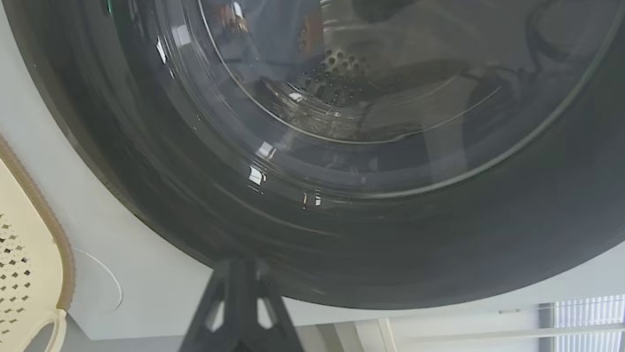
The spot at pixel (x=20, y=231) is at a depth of 38.0 cm.
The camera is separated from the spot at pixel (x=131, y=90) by 29.6 cm.
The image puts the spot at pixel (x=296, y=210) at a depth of 35.3 cm.
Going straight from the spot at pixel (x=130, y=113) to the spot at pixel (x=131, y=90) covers 1.7 cm.
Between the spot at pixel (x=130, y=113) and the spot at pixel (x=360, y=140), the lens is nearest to the spot at pixel (x=130, y=113).
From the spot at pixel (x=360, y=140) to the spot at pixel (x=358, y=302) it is 13.8 cm.
